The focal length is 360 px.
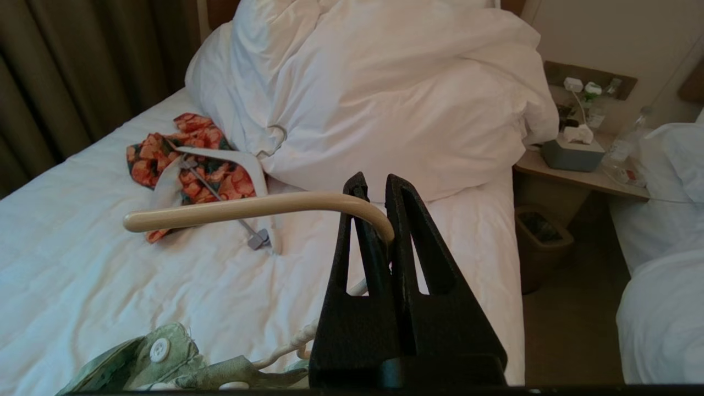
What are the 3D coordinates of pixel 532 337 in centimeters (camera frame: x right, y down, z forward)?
(66.9, 51.1, 132.9)

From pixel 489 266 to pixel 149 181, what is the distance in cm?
83.5

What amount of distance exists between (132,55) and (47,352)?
1.530 metres

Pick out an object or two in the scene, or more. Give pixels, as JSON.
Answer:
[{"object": "hanger", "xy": [247, 209]}]

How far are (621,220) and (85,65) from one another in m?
2.222

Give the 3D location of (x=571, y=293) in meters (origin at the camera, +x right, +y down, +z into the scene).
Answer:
(0.928, 0.393, 1.507)

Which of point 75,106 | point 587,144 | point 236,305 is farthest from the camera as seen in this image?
point 75,106

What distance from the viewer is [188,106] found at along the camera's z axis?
1.147 meters

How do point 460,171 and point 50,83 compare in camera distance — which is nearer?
point 460,171

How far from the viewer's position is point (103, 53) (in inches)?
60.49

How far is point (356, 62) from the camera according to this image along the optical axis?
80.7 cm

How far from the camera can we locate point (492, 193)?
99.1 cm

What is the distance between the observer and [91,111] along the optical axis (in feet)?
5.048

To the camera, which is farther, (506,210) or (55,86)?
(55,86)

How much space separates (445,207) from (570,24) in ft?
3.183

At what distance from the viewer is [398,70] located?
2.720 ft

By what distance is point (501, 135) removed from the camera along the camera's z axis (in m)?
0.920

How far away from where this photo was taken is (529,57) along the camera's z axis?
1.001m
